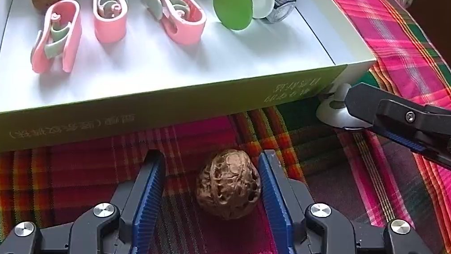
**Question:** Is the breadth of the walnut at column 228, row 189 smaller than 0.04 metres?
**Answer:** Yes.

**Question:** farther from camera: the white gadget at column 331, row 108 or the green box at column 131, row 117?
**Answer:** the white gadget

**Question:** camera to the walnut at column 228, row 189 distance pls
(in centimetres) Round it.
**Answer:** The camera is 10 centimetres from the walnut at column 228, row 189.

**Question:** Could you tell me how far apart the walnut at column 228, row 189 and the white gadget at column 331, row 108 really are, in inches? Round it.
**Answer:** approx 4 inches

